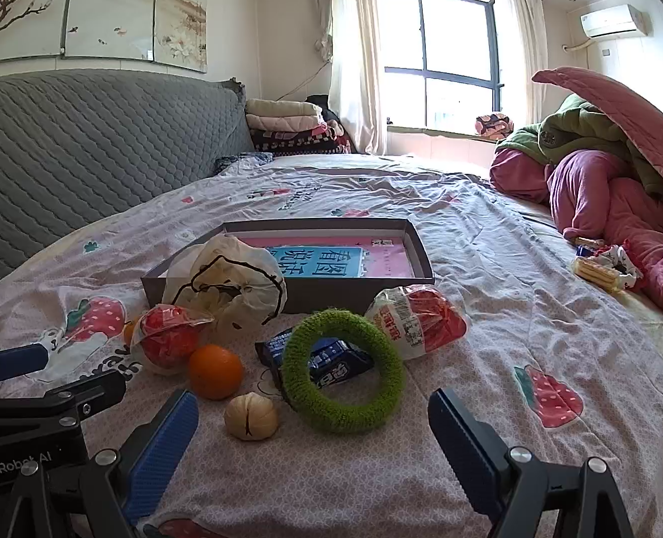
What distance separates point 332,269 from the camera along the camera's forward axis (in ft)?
1.19

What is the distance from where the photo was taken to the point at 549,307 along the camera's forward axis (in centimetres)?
28.4

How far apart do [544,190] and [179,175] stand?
136.3 cm

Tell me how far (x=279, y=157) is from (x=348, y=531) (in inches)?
77.69

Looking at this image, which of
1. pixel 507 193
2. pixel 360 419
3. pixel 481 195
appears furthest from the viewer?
pixel 507 193

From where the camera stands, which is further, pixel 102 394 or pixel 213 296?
pixel 213 296

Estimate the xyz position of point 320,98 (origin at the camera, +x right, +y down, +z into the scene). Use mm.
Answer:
(-82, -1624, 2586)

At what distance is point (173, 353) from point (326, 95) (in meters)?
2.94

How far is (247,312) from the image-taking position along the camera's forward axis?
0.23 m

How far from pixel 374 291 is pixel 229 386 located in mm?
142

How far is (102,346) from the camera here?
229 millimetres

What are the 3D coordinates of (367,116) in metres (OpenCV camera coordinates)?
(0.337, -1.400, 2.547)

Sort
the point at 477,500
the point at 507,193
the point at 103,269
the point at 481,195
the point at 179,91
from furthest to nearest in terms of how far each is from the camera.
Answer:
the point at 179,91, the point at 507,193, the point at 481,195, the point at 103,269, the point at 477,500

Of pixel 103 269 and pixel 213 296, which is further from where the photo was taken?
pixel 103 269

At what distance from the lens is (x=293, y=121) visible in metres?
1.91

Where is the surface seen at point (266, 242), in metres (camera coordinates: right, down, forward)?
(-0.100, -0.042, 0.467)

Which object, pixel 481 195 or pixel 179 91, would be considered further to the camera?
pixel 179 91

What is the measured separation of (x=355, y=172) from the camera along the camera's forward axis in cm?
101.4

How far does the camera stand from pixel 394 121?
3067mm

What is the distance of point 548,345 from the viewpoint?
0.22 metres

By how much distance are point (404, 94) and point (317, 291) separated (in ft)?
11.94

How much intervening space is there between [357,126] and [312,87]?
0.60 meters

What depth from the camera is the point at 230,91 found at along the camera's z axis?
1.69 meters
